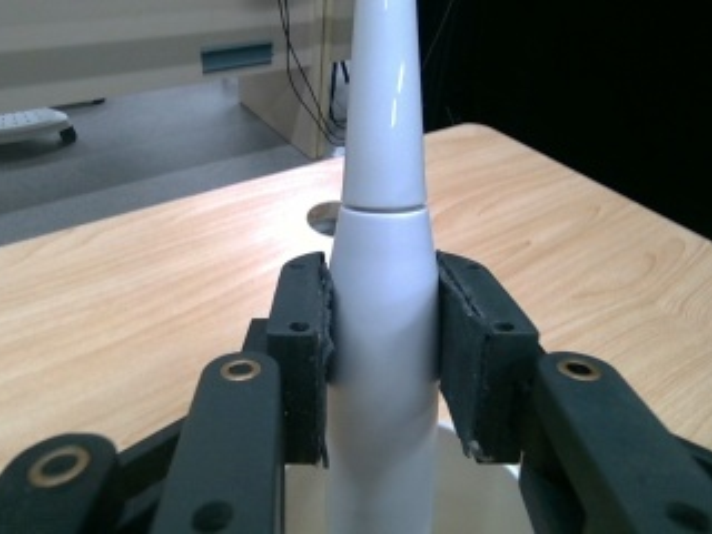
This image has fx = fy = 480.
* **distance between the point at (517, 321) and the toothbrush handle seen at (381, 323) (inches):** 1
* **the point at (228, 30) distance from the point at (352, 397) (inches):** 55
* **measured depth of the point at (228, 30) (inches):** 50
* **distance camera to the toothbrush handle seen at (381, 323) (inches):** 4
